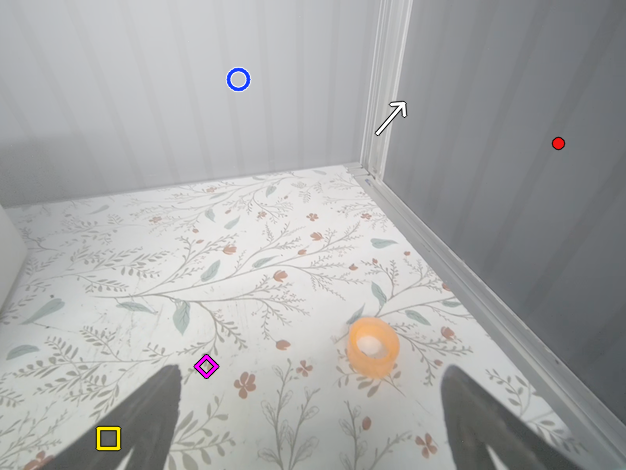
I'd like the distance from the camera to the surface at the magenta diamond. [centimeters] ~21.0 cm
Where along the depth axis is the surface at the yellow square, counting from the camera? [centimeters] ~6.4 cm
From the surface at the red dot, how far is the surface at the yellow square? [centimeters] ~33.7 cm
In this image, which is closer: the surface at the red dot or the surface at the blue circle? the surface at the red dot
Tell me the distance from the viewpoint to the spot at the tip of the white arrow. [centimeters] ~43.1 cm
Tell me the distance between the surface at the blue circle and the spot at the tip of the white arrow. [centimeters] ~26.7 cm
